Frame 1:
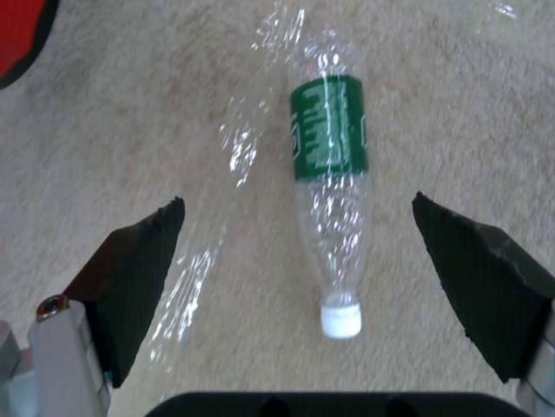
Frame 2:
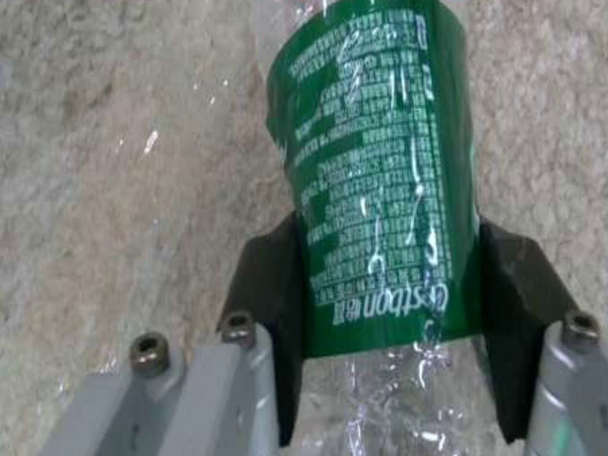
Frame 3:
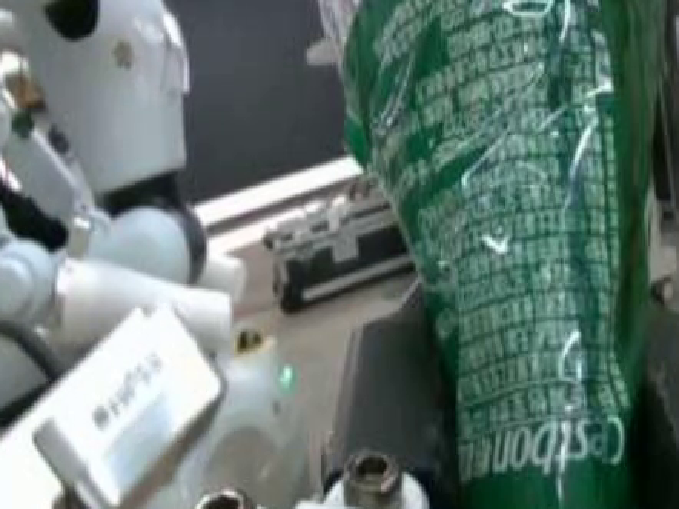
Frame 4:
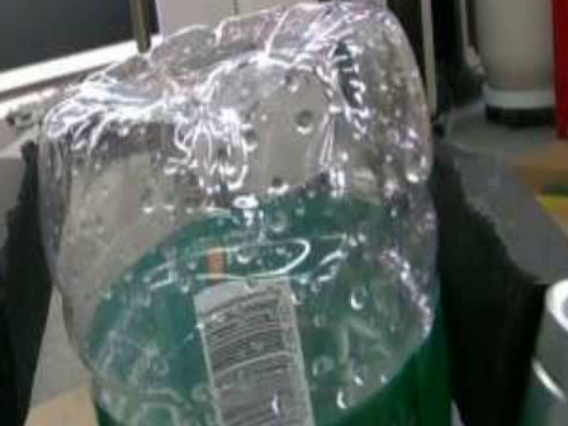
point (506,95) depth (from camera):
215.4 cm
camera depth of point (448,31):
236.6 cm
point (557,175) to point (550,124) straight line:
55.5 cm
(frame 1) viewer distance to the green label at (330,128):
21.2 cm
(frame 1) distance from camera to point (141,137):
27.0 cm
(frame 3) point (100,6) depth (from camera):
124.3 cm
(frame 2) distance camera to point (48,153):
16.6 cm
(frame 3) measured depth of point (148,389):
19.7 cm
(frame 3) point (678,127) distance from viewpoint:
193.3 cm
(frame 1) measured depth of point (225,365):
24.4 cm
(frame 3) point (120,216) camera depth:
128.7 cm
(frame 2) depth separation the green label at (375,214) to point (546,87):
4.0 cm
